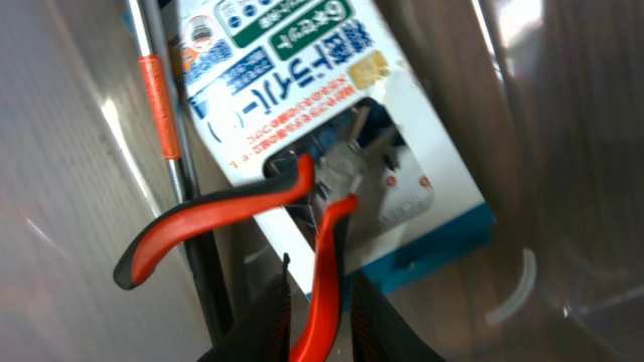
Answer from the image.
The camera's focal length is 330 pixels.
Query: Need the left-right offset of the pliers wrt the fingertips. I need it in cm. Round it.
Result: Left: 3 centimeters.
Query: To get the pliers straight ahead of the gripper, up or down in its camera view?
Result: Up.
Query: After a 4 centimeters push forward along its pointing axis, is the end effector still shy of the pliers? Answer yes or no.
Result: No.
